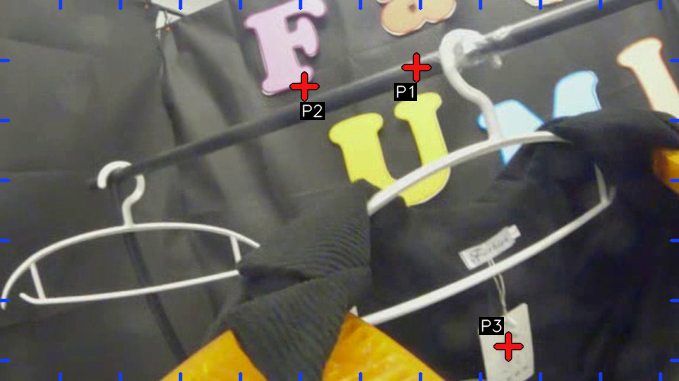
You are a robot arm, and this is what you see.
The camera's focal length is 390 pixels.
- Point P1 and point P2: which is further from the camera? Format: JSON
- {"estimate": "point P2"}
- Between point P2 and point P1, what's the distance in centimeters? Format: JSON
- {"estimate_cm": 89.8}
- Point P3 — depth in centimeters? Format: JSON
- {"estimate_cm": 28.5}
